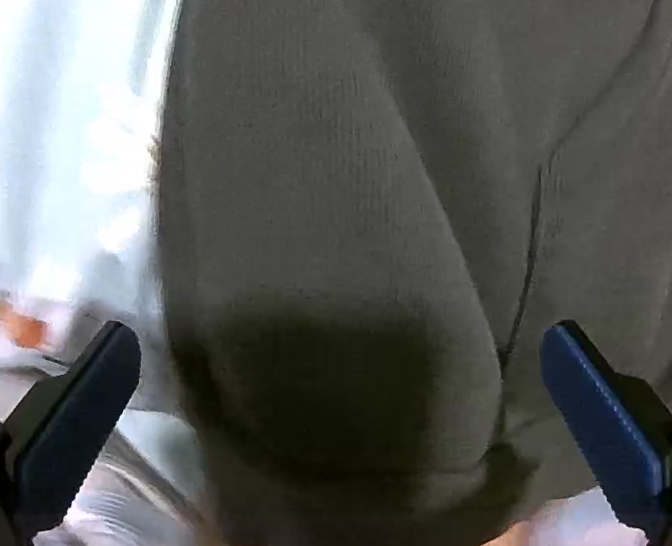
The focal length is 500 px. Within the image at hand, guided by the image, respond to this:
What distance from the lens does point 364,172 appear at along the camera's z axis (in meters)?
0.120

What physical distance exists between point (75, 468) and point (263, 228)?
0.242ft

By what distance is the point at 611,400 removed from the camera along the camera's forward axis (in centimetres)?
8.0

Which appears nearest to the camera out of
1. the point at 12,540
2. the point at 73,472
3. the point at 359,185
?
the point at 12,540

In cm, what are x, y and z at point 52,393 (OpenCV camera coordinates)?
(-5.4, 2.5, 8.2)

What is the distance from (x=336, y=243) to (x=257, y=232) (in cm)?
2.0

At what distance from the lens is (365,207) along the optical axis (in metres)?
0.122

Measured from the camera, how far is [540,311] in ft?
0.469

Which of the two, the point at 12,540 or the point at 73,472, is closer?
the point at 12,540

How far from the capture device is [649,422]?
72mm

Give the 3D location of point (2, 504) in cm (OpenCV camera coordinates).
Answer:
(-4.7, 3.5, 5.3)

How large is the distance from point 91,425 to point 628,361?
0.532ft

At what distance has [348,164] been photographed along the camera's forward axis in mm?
120

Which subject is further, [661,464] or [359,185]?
[359,185]

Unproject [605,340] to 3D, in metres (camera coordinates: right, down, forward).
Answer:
(0.089, 0.025, 0.146)

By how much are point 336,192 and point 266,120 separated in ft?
0.085

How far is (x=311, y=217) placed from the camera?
0.123 meters

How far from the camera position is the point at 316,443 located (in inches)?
5.05

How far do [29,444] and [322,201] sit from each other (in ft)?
0.285

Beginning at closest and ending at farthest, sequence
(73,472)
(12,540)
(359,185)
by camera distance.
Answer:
(12,540) < (73,472) < (359,185)

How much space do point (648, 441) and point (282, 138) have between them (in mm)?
106

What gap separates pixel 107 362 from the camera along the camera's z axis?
0.320ft
